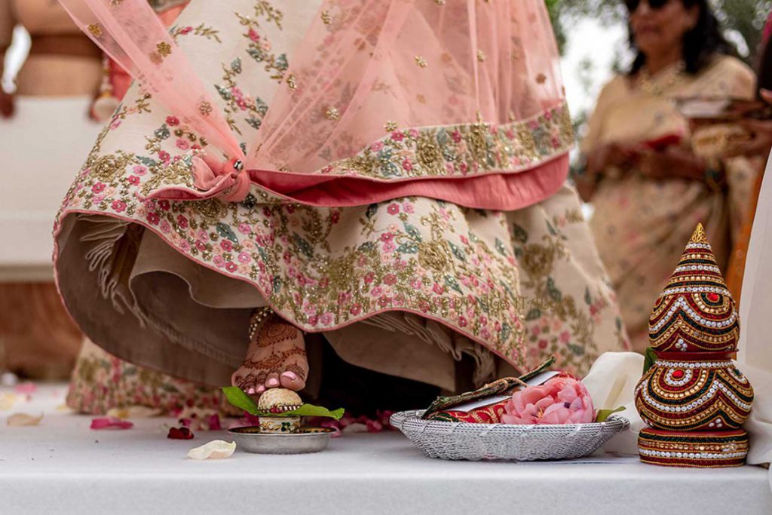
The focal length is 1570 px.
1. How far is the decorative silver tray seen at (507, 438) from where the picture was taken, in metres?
1.642 metres or so.
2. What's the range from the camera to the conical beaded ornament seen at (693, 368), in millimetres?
Approximately 1644 millimetres.
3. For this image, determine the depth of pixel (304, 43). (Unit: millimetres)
Its depth is about 1934 millimetres.
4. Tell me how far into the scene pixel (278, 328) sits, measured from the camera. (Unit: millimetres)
Close to 1890 millimetres.
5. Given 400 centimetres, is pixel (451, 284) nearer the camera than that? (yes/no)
yes
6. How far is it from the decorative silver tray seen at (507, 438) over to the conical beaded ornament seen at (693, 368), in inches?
Best guess: 8.2 inches.
